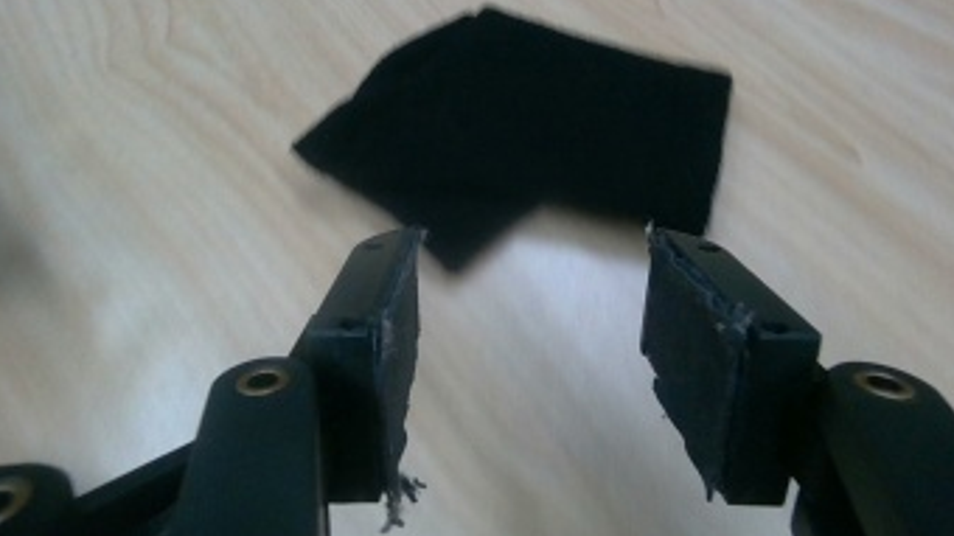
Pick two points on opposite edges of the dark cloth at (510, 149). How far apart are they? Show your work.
Real size ≈ 12.4 cm
Endpoints: (345, 104), (707, 204)
Apparent size = √((707 - 345)² + (204 - 104)²) = 376 px
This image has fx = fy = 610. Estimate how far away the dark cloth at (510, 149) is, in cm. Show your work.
Depth = focal length × real size / apparent size = 610 × 12.4 / 376 = 20.1 cm
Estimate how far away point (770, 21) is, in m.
0.243
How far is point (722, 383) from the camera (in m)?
0.076
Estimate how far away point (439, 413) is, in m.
0.180
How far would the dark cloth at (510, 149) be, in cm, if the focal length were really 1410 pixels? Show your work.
Depth = focal length × real size / apparent size = 1410 × 12.4 / 376 = 46.5 cm
